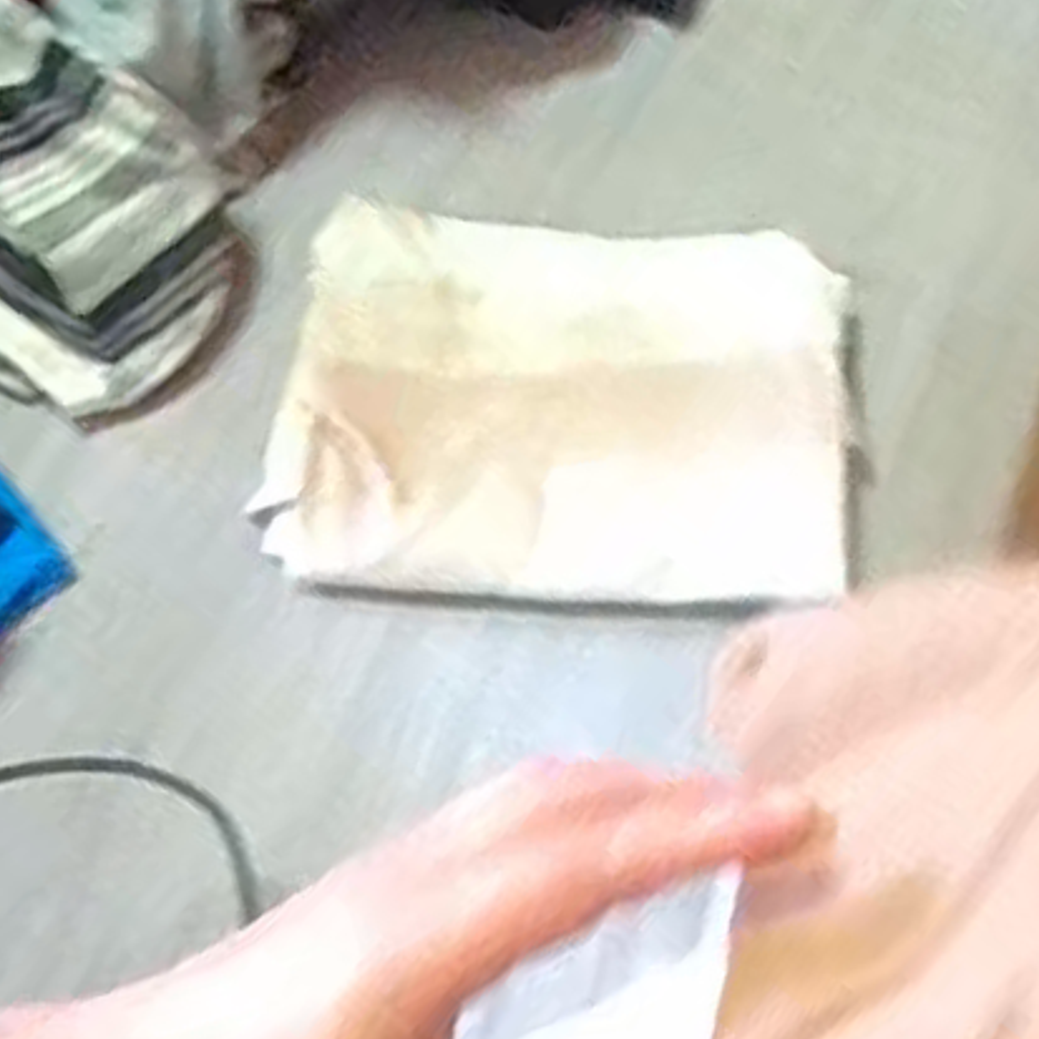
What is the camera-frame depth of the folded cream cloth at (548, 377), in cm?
70.2
